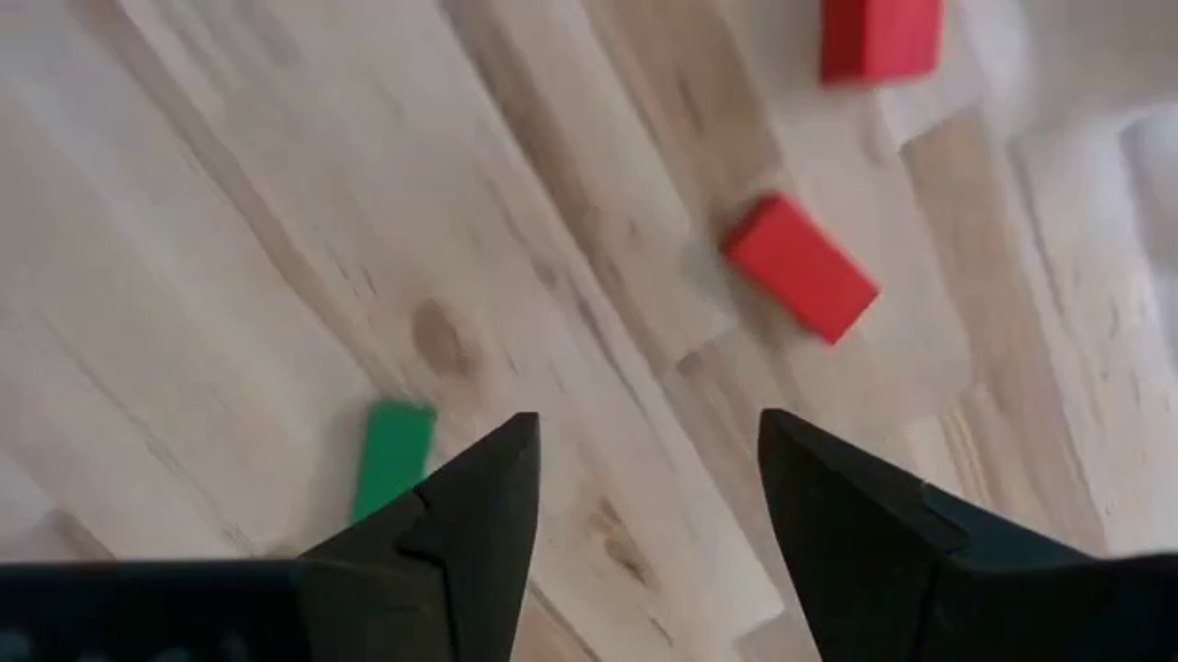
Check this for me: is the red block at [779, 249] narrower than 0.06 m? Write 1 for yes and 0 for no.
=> 1
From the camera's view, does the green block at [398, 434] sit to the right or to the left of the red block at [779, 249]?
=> left
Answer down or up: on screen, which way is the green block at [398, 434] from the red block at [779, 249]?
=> down
